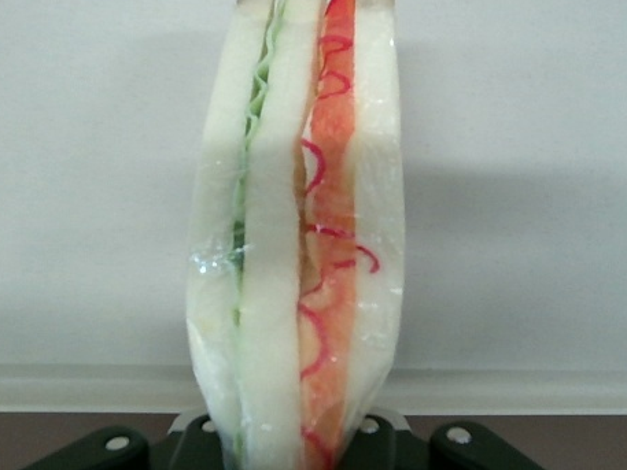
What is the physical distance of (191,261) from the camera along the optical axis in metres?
0.112

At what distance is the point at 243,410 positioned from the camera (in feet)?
0.348

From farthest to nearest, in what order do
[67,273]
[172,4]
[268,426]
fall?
1. [67,273]
2. [172,4]
3. [268,426]

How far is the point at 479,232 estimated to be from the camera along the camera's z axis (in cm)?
23.8

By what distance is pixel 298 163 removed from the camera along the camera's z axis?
0.115m

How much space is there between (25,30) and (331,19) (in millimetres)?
142

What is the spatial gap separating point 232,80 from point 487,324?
0.178 metres

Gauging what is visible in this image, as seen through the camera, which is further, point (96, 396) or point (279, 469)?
point (96, 396)

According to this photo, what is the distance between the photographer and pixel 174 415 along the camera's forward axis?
10.28 inches

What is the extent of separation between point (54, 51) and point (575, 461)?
1.022 feet

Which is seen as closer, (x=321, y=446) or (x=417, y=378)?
(x=321, y=446)

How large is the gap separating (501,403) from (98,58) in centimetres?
24.1

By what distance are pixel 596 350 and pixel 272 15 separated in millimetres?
221

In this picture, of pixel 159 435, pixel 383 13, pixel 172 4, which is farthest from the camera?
pixel 159 435

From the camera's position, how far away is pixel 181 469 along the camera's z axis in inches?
4.14

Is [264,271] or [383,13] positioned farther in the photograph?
[383,13]

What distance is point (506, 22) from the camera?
213 mm

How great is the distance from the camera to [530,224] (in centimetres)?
23.8

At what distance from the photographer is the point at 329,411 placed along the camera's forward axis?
0.344 ft

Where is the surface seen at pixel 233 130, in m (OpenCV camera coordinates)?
(-0.018, -0.024, 0.122)

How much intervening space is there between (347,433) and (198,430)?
0.034 metres

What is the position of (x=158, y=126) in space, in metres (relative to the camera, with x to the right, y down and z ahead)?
(-0.065, -0.046, 0.224)

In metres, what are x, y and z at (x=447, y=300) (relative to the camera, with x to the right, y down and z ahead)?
(0.063, 0.031, 0.248)
